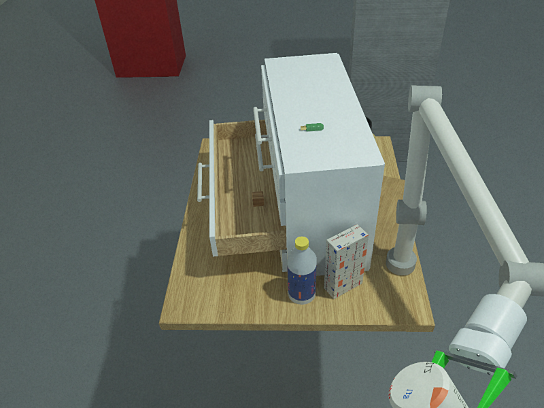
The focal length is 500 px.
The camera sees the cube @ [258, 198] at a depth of 130.2 cm.
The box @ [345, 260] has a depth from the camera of 113.2 cm.
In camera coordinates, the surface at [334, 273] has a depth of 114.5 cm.
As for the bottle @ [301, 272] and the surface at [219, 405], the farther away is the surface at [219, 405].
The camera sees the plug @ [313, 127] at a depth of 113.1 cm.
